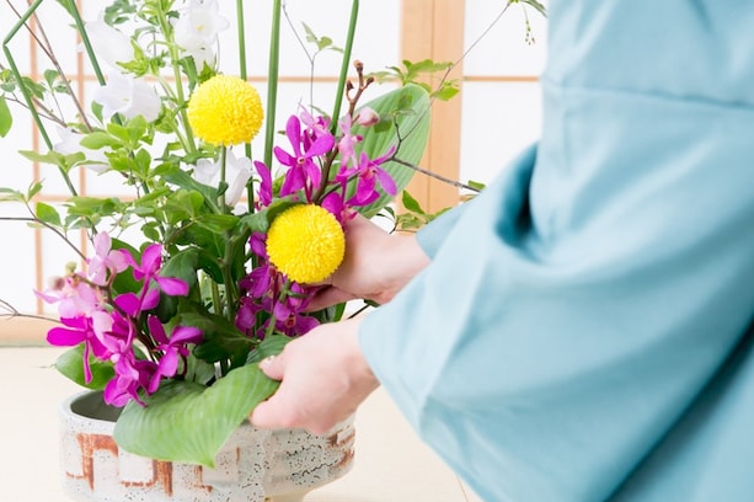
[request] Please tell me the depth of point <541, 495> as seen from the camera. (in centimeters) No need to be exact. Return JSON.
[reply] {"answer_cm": 103}
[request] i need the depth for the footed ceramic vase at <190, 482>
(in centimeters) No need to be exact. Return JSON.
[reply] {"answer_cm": 147}
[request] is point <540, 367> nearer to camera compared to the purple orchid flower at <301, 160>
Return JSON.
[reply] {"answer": true}
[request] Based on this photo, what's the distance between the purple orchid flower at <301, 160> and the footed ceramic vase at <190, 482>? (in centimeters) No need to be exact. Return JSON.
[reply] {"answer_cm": 32}
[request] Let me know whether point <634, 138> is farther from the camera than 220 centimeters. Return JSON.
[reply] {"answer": false}
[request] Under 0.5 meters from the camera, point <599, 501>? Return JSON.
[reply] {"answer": false}
